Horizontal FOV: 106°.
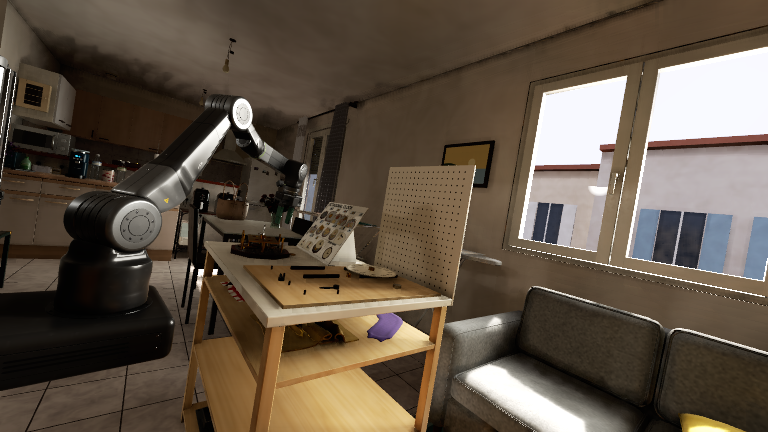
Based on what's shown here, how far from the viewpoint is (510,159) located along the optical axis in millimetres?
2197

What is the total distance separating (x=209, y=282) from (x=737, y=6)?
2759 mm

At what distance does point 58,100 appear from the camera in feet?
11.110

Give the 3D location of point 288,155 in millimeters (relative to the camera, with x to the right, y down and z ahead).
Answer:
(-1895, -1201, 5792)

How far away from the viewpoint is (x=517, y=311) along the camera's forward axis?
183.0cm

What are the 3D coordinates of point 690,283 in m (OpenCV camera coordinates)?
(1.491, 0.328, 1.419)

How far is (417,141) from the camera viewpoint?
118.00 inches

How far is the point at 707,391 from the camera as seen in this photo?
109.2 cm

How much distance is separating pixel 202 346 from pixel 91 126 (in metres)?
5.239

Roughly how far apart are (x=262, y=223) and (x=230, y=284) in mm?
2001

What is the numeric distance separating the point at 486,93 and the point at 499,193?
2.854 feet

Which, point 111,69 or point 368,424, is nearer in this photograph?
point 368,424

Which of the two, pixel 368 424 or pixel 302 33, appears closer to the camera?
pixel 368 424

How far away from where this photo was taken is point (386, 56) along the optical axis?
8.843 feet

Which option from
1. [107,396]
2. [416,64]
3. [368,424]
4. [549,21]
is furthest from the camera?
[416,64]

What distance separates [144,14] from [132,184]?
10.286 ft

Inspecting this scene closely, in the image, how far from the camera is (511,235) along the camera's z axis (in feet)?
6.920

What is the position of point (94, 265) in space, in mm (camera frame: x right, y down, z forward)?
(-558, 95, 563)

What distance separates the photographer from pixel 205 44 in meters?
3.044

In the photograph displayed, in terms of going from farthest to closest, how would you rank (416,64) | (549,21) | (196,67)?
(196,67) > (416,64) > (549,21)

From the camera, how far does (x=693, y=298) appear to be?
1399 millimetres

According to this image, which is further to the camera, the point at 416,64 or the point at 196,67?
the point at 196,67

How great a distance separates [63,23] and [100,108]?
1.760 meters
